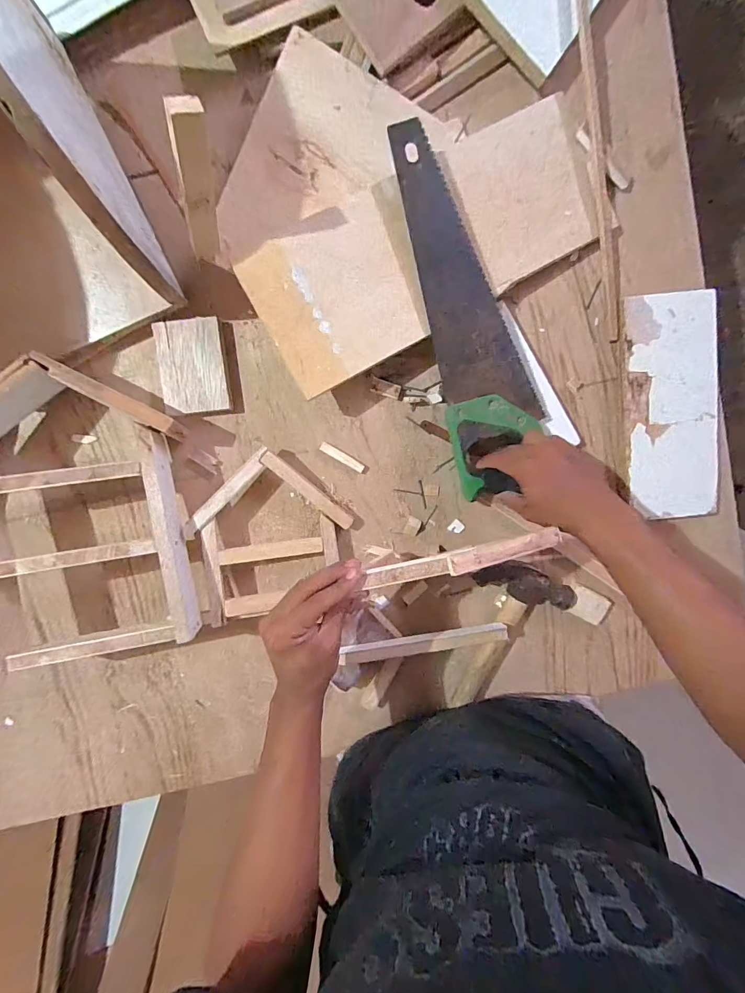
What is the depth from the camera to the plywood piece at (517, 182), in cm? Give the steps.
Opposite edges: (496, 123), (556, 263)
Actual size across the view ≈ 18.3 cm
Apparent size = √((556 − 496)² + (263 − 123)²) = 152 px
Focal length ≈ 420 px
Distance from the camera = focal length × actual size / apparent size = 420 × 18.3 / 152 = 50.6 cm
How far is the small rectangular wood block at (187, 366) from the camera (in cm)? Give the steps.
Opposite edges: (186, 318), (200, 415)
Actual size across the view ≈ 12.3 cm
Apparent size = √((200 − 186)² + (415 − 318)²) = 98 px
Distance from the camera = focal length × actual size / apparent size = 420 × 12.3 / 98 = 52.7 cm
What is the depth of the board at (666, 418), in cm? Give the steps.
Opposite edges: (670, 292), (676, 519)
Actual size across the view ≈ 29.4 cm
Apparent size = √((676 − 670)² + (519 − 292)²) = 227 px
Distance from the camera = focal length × actual size / apparent size = 420 × 29.4 / 227 = 54.4 cm
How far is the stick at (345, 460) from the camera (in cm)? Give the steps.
Opposite edges: (320, 444), (366, 472)
Actual size across the view ≈ 7.1 cm
Apparent size = √((366 − 320)² + (472 − 444)²) = 54 px
Distance from the camera = focal length × actual size / apparent size = 420 × 7.1 / 54 = 55.2 cm
